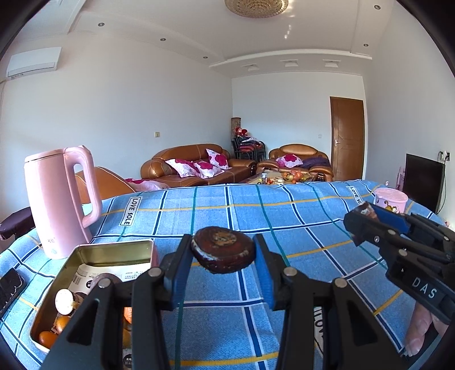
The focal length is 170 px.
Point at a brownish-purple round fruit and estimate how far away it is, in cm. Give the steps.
Location: (221, 251)
Endpoints: (192, 250), (255, 250)
Size in pixels = 255 - 192 = 63 px
True size ≈ 3.9 cm
Depth = focal length × true size / size in pixels = 170 × 3.9 / 63 = 10.5 cm
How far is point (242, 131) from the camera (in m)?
4.003
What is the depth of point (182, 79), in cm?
274.0
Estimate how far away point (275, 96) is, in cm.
370.3
